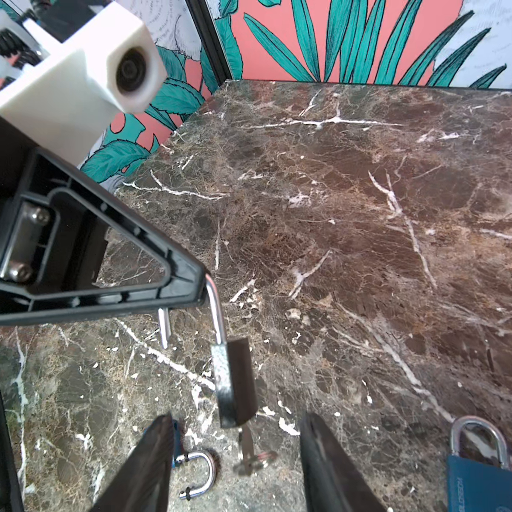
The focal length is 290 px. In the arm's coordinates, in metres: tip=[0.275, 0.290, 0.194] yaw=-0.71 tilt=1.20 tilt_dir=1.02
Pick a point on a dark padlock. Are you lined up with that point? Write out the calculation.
Dark padlock: pixel (236, 395)
Spot straight below the gripper: (237, 433)
Offset right in the picture ~ 0.002 m
Offset up in the picture ~ 0.011 m
Picture right, in the arm's axes = (cos(yaw), sin(yaw)) = (cos(-0.71), sin(-0.71)) = (0.758, -0.652)
Picture up, in the arm's axes = (-sin(yaw), cos(yaw)) = (0.652, 0.758)
Move = offset right * picture right + offset up * picture up = 0.002 * (0.758, -0.652) + 0.011 * (0.652, 0.758) = (0.009, 0.007) m
Target = tip + move = (0.275, 0.290) + (0.009, 0.007) = (0.284, 0.297) m
Distance to move = sqrt(0.009**2 + 0.007**2) = 0.011 m
Lined up (within 0.02 m)? 0.011 < 0.02, so yes
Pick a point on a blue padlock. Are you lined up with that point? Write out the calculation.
Blue padlock: pixel (483, 487)
Spot straight below the gripper: (237, 433)
Offset right in the picture ~ 0.107 m
Offset up in the picture ~ -0.007 m
Picture right, in the arm's axes = (cos(yaw), sin(yaw)) = (cos(-0.71), sin(-0.71)) = (0.758, -0.652)
Picture up, in the arm's axes = (-sin(yaw), cos(yaw)) = (0.652, 0.758)
Move = offset right * picture right + offset up * picture up = 0.107 * (0.758, -0.652) + (-0.007) * (0.652, 0.758) = (0.077, -0.075) m
Target = tip + move = (0.275, 0.290) + (0.077, -0.075) = (0.352, 0.215) m
Distance to move = sqrt(0.077**2 + (-0.075)**2) = 0.107 m
Lined up (within 0.02 m)? 0.107 >= 0.02, so no
